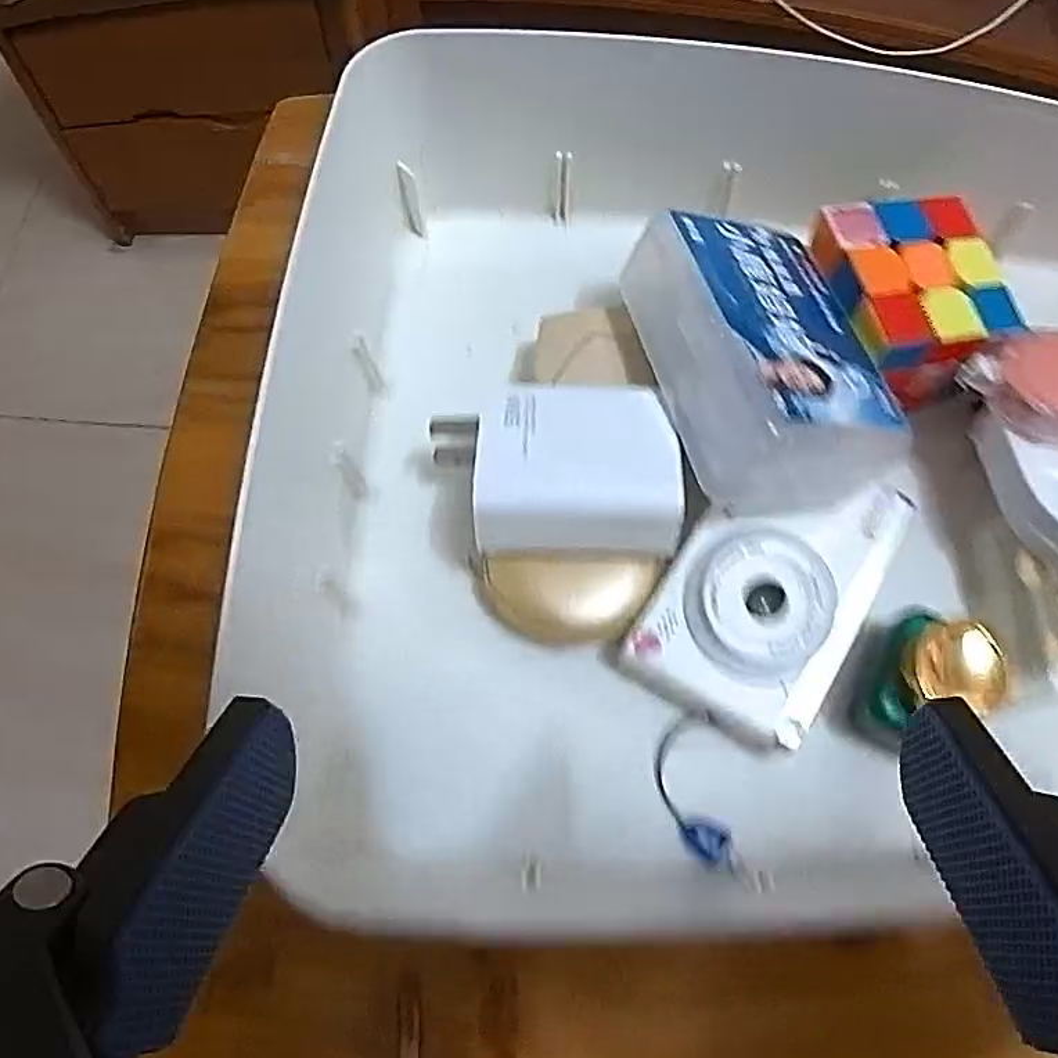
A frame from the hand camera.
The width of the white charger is 0.054 meters.
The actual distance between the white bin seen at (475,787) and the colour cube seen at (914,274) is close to 0.196 meters.
